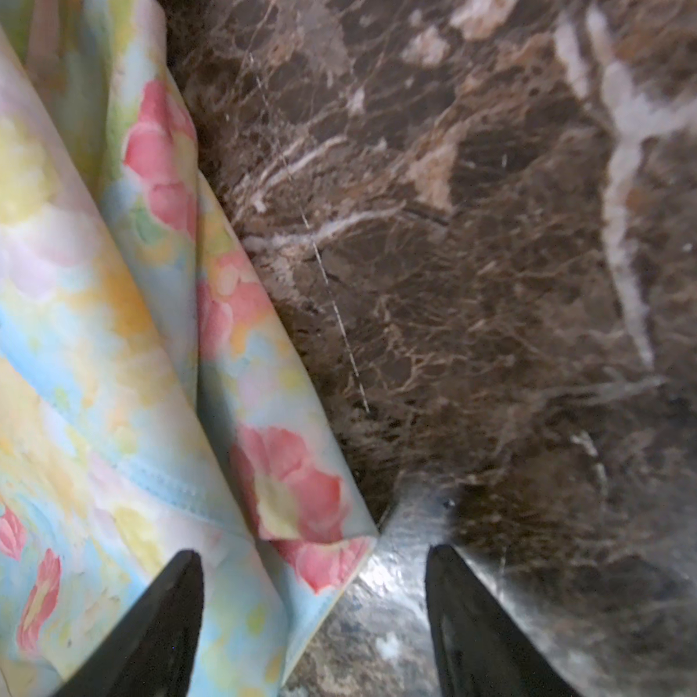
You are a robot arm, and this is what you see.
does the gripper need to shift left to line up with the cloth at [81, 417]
yes
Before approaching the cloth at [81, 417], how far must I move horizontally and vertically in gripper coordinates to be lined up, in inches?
You'd move 3 in left and 1 in up.
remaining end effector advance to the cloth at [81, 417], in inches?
Around 1 in forward.
